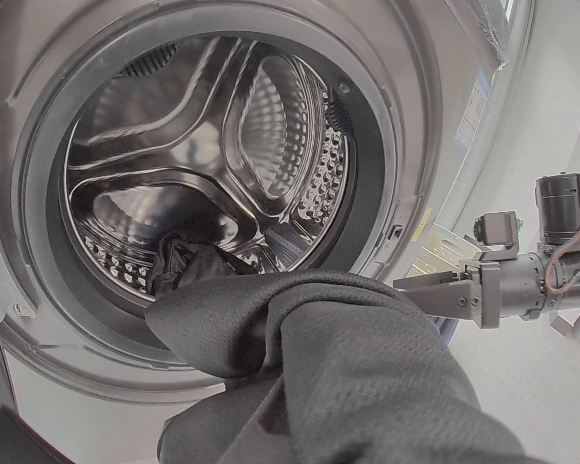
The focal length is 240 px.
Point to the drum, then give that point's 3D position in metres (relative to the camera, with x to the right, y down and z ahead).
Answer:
(189, 141), at (-0.170, -0.147, 0.373)

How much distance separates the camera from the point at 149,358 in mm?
197

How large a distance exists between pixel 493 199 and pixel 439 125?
2145 millimetres

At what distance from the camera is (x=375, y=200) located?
24.8 cm

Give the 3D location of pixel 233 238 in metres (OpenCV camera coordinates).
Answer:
(-0.125, 0.014, 0.527)

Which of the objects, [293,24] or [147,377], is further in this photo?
[147,377]

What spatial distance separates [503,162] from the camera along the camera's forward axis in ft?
4.951

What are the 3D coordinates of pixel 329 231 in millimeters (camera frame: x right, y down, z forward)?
(54, 0, 324)

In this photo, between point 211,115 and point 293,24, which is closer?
point 293,24

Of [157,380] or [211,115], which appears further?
[211,115]

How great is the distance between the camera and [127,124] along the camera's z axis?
1.052 ft

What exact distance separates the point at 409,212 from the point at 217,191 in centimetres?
33.9

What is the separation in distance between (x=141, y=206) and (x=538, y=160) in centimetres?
256.2

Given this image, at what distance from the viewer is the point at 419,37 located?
149 mm

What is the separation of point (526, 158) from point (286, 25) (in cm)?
240.1

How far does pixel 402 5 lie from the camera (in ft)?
0.415

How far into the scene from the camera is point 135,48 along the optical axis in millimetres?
87

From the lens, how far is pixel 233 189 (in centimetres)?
46.5
